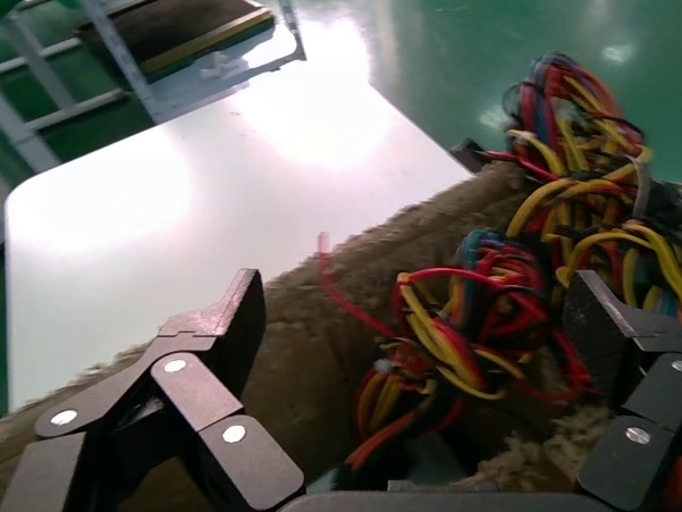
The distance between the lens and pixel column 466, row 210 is 22 centimetres.
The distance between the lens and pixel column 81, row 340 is 59 centimetres.
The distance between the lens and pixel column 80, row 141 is 215 centimetres.
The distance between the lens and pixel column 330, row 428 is 24 centimetres.
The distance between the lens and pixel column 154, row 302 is 60 centimetres.
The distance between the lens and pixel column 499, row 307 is 18 centimetres.
